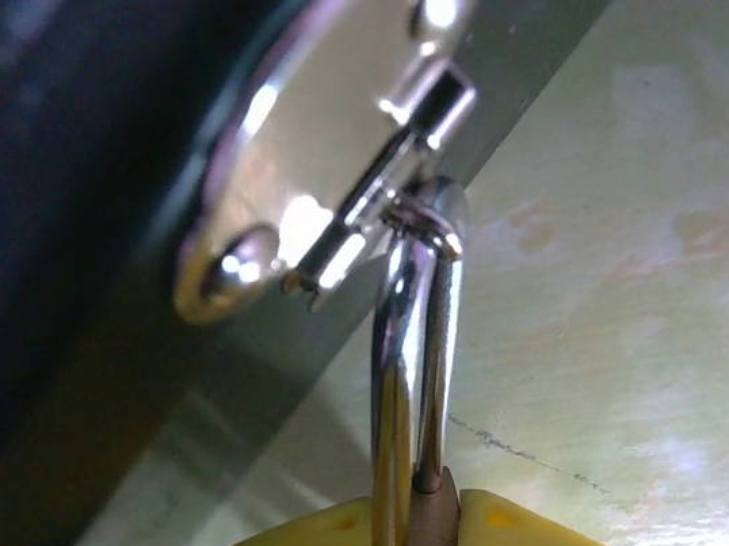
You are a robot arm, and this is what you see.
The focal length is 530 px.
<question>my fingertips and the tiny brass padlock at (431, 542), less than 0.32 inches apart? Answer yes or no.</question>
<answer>no</answer>
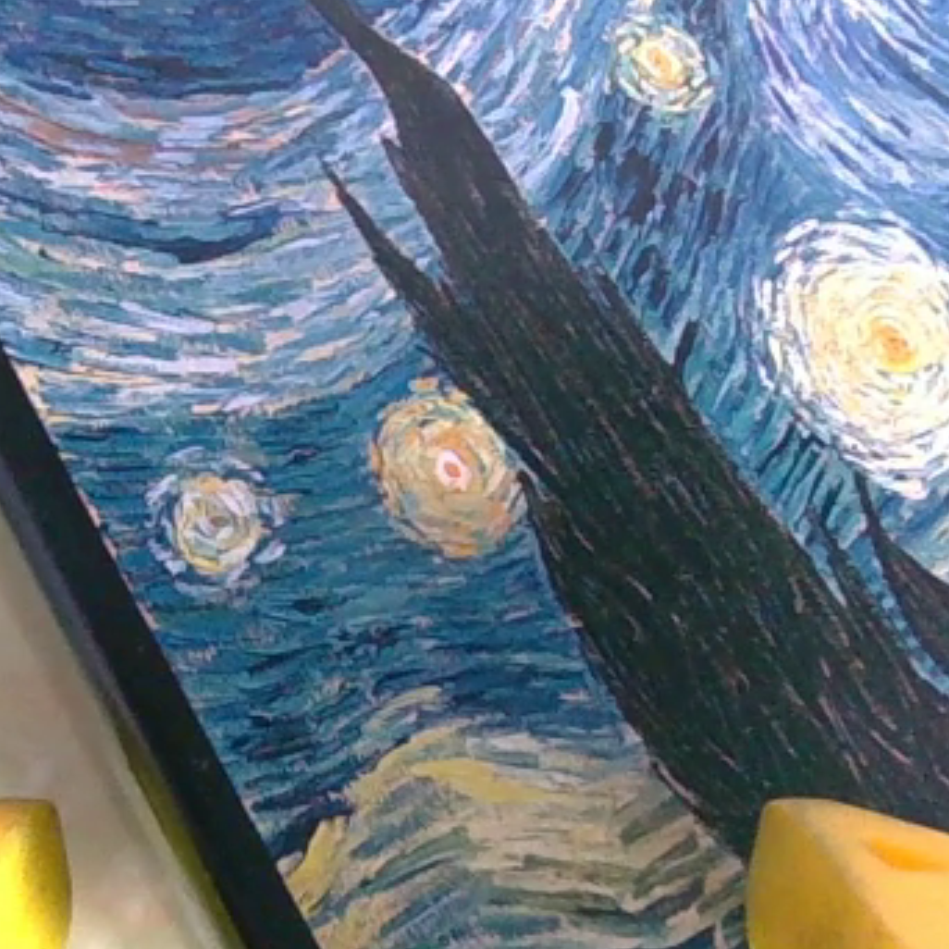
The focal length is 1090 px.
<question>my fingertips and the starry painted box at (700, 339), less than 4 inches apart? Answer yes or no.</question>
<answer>yes</answer>
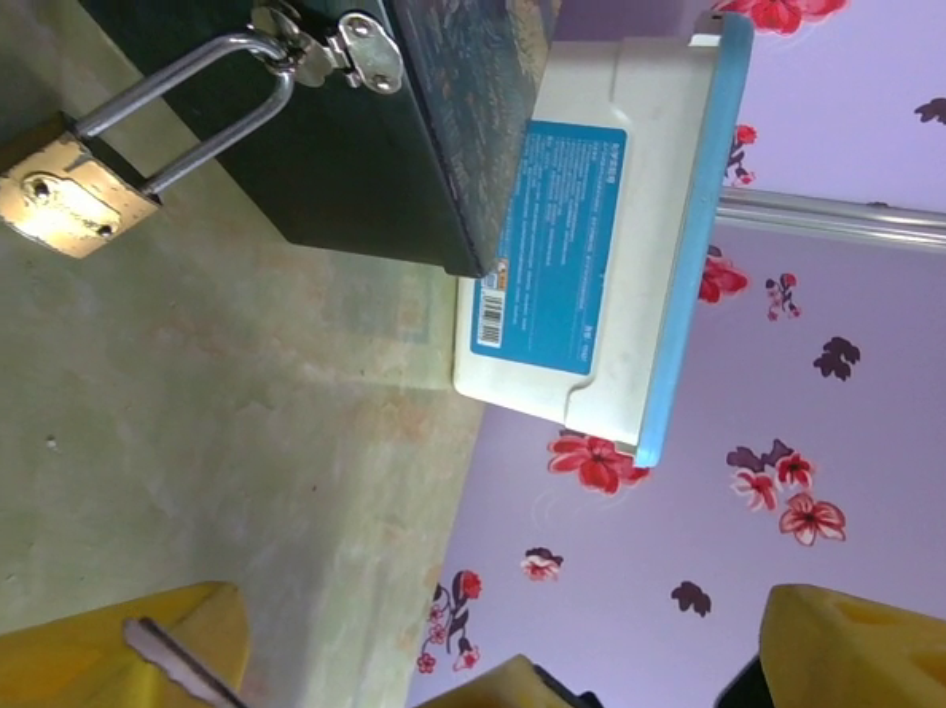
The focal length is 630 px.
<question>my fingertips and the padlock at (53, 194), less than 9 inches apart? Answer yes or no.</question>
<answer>yes</answer>
